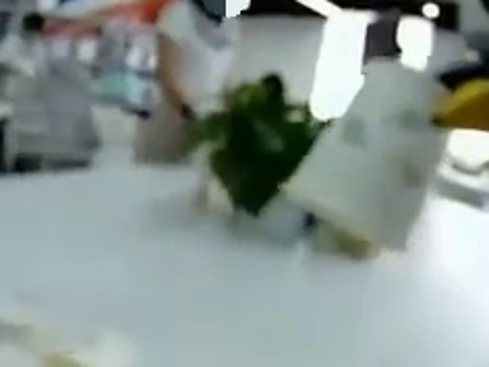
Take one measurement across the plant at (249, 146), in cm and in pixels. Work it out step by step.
Actual size ≈ 22.2 cm
Edges: (218, 178), (294, 101)
Size in the image = sqrt((294 - 218)^2 + (178 - 101)^2) = 108 px
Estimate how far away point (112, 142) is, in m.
2.79
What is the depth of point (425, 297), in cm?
71.5
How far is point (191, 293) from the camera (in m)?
0.62
